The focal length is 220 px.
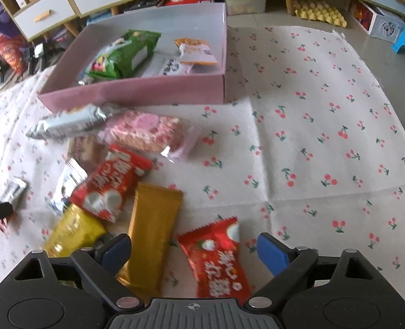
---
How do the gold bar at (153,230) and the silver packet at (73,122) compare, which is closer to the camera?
The gold bar.
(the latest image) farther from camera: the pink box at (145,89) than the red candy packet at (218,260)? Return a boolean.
True
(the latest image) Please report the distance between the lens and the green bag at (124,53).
Approximately 9.8 inches.
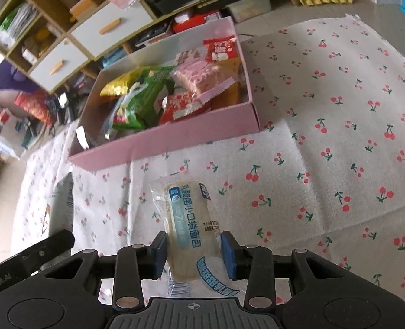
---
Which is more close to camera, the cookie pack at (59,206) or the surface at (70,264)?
The surface at (70,264).
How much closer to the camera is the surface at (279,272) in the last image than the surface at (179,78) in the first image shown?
5.3 inches.
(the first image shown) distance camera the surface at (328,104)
Approximately 9.1 inches.
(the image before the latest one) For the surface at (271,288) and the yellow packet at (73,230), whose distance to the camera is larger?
The yellow packet at (73,230).
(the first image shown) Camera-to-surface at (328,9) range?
Approximately 33.7 inches.
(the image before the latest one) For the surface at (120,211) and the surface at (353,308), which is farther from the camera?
The surface at (120,211).
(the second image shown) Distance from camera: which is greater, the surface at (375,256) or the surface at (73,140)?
The surface at (73,140).
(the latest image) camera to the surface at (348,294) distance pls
Approximately 2.0 inches.
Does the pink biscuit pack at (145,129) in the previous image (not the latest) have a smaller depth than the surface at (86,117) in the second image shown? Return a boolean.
True
